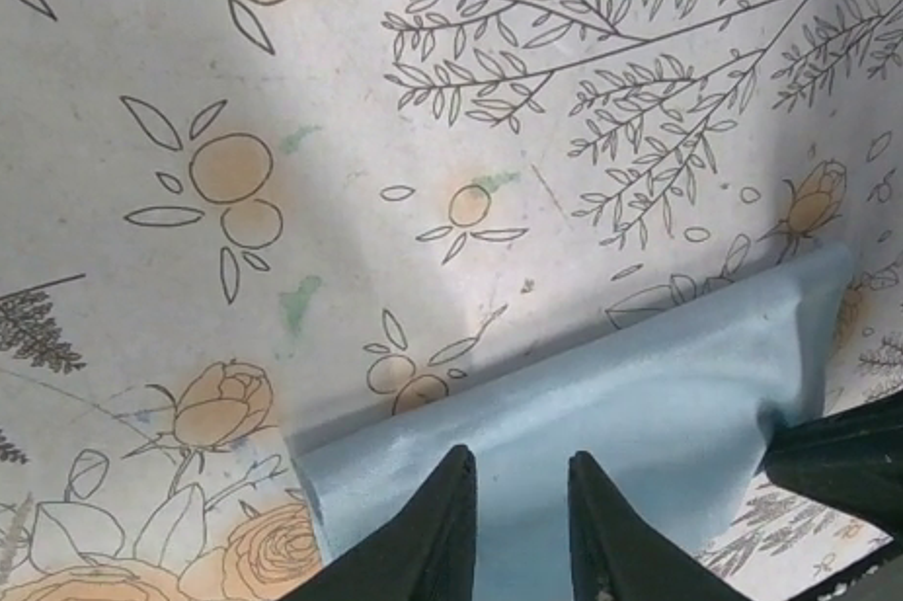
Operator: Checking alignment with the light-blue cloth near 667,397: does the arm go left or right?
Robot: right
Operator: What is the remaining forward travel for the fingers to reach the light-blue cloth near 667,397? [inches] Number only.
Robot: 1.6
